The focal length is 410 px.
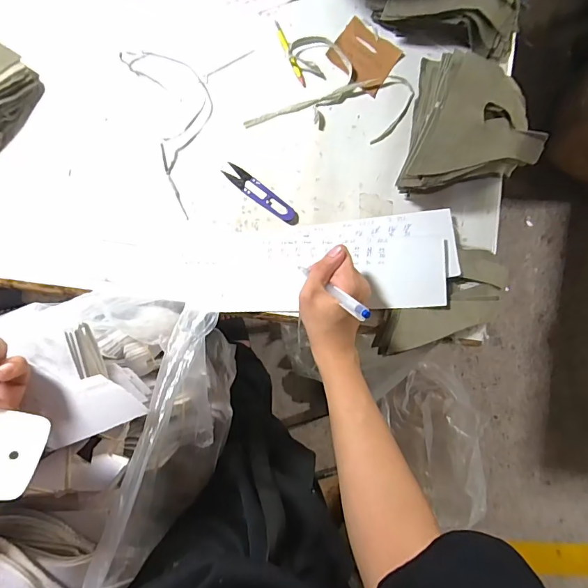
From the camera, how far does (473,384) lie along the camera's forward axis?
1463 millimetres

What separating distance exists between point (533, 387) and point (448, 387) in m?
0.381

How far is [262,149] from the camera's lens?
1.687ft

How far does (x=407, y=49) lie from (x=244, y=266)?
14.85 inches

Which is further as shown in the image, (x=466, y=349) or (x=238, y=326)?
(x=466, y=349)

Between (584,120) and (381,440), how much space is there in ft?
4.782

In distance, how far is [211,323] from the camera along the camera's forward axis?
384 mm

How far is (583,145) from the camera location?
4.519 feet

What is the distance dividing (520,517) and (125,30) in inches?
70.49

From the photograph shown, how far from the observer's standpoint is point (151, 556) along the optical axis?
1.246 ft

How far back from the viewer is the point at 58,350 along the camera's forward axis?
324 millimetres

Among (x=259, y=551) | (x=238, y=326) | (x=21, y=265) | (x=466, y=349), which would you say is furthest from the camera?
(x=466, y=349)

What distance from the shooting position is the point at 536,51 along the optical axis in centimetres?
174.1

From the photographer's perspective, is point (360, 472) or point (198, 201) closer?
point (360, 472)

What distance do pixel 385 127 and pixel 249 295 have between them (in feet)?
0.957

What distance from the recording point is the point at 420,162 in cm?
48.3

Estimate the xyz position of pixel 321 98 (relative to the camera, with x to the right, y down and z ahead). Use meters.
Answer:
(0.036, -0.253, 0.527)

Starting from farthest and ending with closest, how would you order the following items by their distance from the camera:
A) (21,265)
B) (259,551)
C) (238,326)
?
1. (238,326)
2. (21,265)
3. (259,551)

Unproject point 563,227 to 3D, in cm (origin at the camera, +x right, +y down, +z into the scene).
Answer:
(106.0, -26.2, 160.1)

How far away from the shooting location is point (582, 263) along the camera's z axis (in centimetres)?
160.5

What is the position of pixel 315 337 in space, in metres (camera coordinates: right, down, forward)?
(0.024, 0.049, 0.455)

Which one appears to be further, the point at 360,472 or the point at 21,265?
the point at 21,265

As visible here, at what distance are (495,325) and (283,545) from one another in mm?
1337
